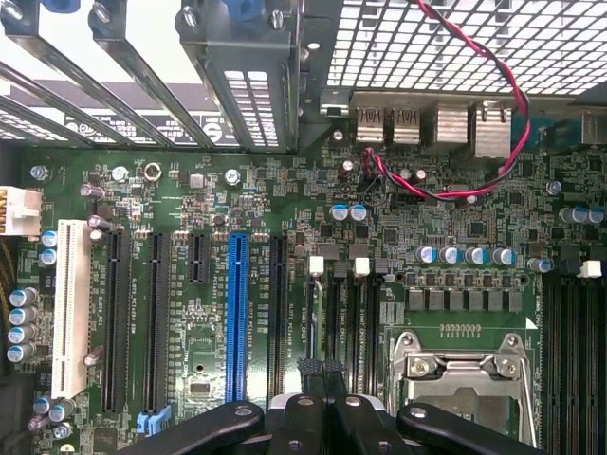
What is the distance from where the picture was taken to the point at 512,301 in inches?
7.50

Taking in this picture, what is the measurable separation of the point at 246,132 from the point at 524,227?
0.152m

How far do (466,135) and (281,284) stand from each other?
112 millimetres

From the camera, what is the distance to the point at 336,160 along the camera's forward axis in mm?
196

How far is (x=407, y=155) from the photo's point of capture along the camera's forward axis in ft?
0.643

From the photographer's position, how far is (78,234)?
18.0 cm

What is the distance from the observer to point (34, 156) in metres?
0.193

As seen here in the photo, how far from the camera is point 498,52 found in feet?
0.415

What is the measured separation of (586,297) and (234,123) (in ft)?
0.647

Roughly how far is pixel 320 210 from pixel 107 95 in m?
0.109

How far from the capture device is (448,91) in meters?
0.162

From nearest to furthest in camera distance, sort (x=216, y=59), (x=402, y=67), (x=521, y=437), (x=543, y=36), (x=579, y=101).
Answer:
(x=216, y=59) → (x=543, y=36) → (x=402, y=67) → (x=579, y=101) → (x=521, y=437)

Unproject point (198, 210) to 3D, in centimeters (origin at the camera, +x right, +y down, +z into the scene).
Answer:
(-5.4, -1.1, 19.4)

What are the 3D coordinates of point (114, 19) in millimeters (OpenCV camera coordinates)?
(-44, -50, 87)

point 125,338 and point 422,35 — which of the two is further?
point 125,338

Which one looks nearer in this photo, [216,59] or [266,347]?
[216,59]

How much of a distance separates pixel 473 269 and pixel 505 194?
0.044 metres

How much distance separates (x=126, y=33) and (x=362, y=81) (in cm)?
9.5

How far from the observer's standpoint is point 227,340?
185mm

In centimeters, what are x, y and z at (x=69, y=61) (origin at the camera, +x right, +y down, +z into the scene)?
(-6.4, -4.7, 10.1)

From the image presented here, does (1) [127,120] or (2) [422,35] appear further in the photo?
(1) [127,120]

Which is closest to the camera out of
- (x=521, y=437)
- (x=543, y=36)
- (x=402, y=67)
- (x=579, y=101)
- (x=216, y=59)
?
(x=216, y=59)

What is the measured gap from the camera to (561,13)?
10.5 centimetres
